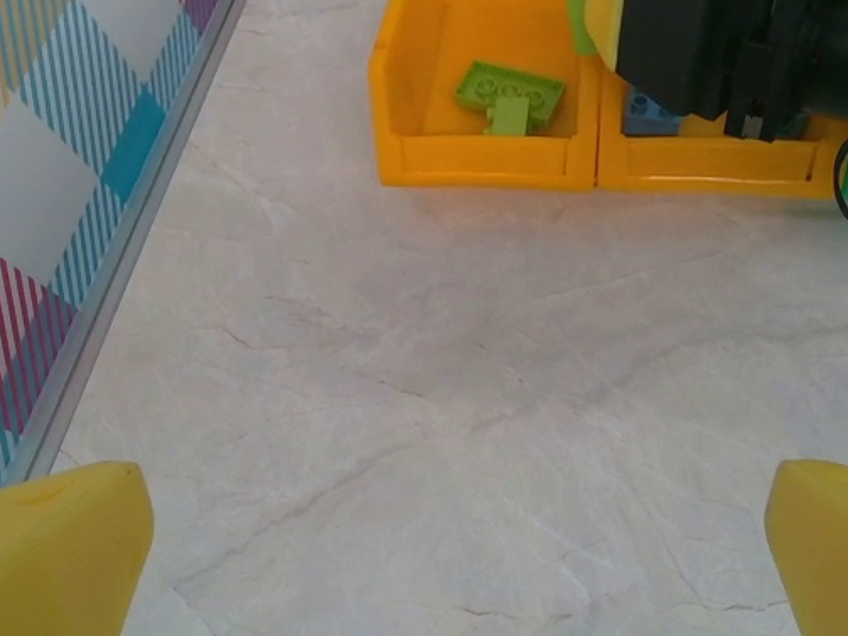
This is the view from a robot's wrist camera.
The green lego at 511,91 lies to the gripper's right.
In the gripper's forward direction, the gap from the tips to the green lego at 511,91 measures 0.340 meters.
